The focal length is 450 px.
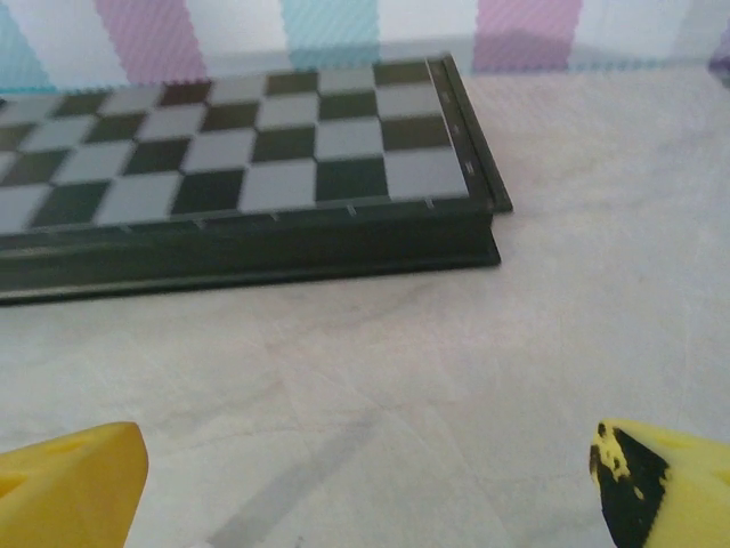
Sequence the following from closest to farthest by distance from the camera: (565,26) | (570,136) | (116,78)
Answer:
(570,136) → (565,26) → (116,78)

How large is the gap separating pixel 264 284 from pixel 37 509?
0.627 feet

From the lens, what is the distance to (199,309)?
9.71 inches

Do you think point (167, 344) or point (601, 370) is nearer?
point (601, 370)

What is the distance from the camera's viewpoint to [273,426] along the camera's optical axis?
0.655 feet

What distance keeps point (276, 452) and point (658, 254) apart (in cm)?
22.9

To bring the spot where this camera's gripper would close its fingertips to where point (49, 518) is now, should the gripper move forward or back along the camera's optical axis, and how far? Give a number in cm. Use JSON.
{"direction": "back", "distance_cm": 2.6}

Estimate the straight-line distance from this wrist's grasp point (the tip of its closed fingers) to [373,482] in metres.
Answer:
0.10

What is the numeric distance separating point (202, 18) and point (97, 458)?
44.4 cm

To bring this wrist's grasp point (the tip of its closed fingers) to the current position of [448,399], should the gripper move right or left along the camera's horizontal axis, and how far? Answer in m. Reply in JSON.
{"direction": "right", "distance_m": 0.039}

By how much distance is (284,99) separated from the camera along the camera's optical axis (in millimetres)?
311

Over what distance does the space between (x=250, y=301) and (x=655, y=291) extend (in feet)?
0.71

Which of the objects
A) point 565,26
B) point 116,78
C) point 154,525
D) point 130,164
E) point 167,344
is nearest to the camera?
point 154,525

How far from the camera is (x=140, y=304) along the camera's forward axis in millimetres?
252

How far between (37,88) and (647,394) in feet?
2.00

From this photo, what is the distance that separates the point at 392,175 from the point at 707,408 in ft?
0.59

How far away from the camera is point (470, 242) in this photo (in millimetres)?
243

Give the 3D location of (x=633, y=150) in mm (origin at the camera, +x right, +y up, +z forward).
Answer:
(194, 89, 314)

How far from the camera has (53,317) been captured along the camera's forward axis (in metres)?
0.25

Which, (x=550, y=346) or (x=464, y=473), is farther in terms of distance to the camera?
(x=550, y=346)

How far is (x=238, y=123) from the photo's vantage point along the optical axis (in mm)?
294

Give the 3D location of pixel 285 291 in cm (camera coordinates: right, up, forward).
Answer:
(-4.1, -0.9, 25.0)

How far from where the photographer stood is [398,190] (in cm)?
23.7

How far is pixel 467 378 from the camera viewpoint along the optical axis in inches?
8.20

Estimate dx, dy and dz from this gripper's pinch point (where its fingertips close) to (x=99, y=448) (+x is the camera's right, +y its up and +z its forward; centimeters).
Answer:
(-4.8, 0.4, -1.4)

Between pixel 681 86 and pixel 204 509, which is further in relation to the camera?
pixel 681 86

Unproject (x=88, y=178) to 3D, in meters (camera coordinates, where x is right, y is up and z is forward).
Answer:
(-0.162, 0.058, 0.266)
